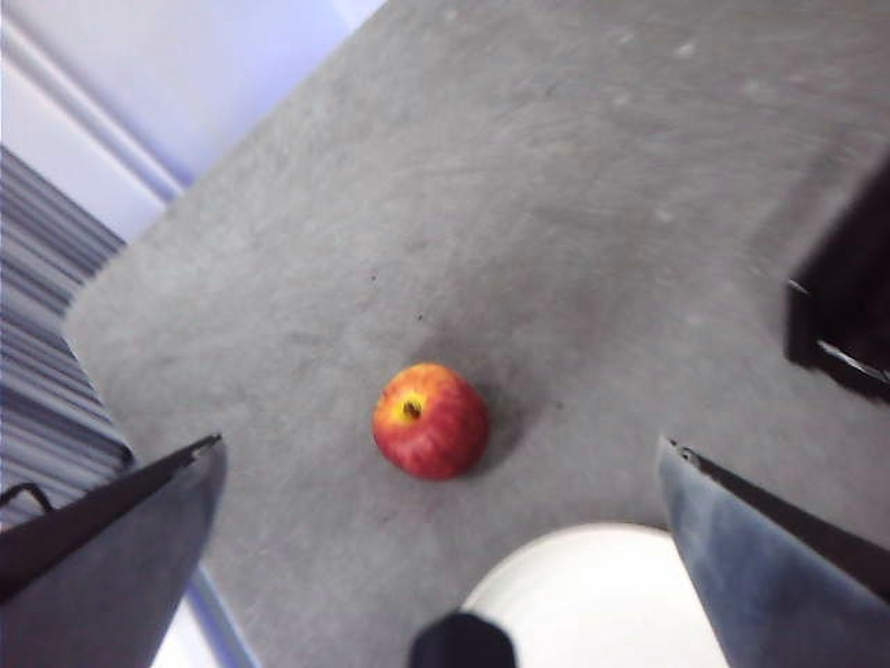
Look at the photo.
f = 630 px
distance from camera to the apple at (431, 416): 37.8 centimeters
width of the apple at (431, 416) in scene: 7.5 centimeters
